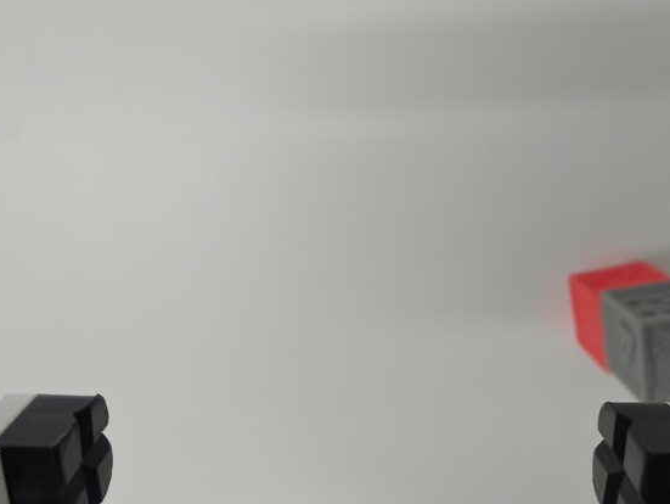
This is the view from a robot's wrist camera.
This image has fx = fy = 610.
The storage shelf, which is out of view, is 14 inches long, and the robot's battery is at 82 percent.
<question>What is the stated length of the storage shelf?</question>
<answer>The storage shelf is stated to be 14 inches long.</answer>
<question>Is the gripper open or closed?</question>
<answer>The gripper is open</answer>
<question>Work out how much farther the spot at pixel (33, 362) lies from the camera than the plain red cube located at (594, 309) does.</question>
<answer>Around 63 millimeters.</answer>
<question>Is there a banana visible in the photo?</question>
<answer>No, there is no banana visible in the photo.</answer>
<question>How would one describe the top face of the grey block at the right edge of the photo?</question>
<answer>Marked with small dark indentations</answer>
